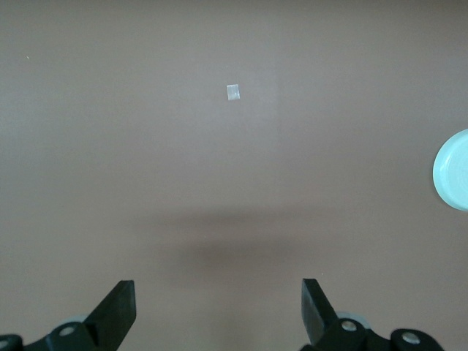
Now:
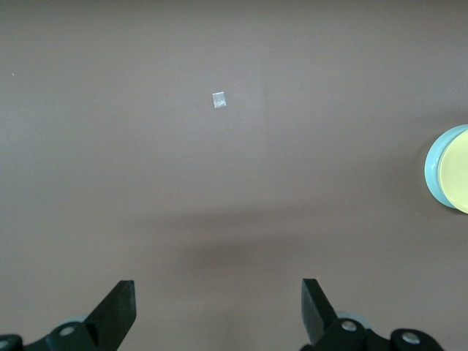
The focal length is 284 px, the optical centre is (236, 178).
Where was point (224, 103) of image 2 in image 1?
[237, 96]
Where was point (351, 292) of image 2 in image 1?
[355, 289]
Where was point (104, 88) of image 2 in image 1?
[119, 76]
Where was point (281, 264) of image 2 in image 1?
[287, 258]
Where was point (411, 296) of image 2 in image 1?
[413, 295]
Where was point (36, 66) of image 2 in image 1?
[51, 50]
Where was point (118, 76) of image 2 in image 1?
[133, 64]
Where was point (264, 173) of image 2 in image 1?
[274, 167]
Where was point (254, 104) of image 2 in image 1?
[267, 98]
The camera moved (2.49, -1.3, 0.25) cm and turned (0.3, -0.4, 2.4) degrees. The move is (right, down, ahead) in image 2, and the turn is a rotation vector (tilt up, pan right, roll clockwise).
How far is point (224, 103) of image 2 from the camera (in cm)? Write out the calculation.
In image 1: (237, 96)
Lens distortion: small
Corrected for the turn = (237, 96) rotated by (-0.3, 0.4, -2.4) degrees = (236, 98)
Parallax in x = 236 - 224 = 12 px
Pixels from centre = 236 - 236 = 0 px
Depth = (focal length * move right - pixels from centre * move ahead) / parallax = (284 * 2.49 - 0 * 0.25) / 12 = (707.16 - 0) / 12 = 707.16 / 12 = 58.9 cm
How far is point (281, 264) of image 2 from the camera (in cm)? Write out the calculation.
In image 1: (287, 258)
Lens distortion: small
Corrected for the turn = (287, 258) rotated by (-0.3, 0.4, -2.4) degrees = (292, 257)
Parallax in x = 292 - 281 = 11 px
Pixels from centre = 292 - 236 = 56 px
Depth = (focal length * move right - pixels from centre * move ahead) / parallax = (284 * 2.49 - 56 * 0.25) / 11 = (707.16 - 14) / 11 = 693.16 / 11 = 63.0 cm
